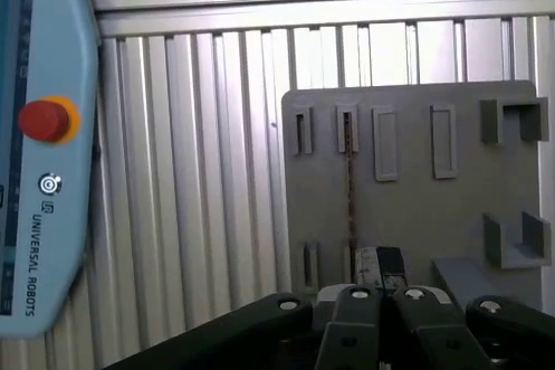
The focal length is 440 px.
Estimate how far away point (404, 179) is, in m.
0.358
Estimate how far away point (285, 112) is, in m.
0.355
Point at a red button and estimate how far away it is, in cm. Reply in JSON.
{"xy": [42, 121], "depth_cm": 30.9}
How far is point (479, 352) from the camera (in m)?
0.091
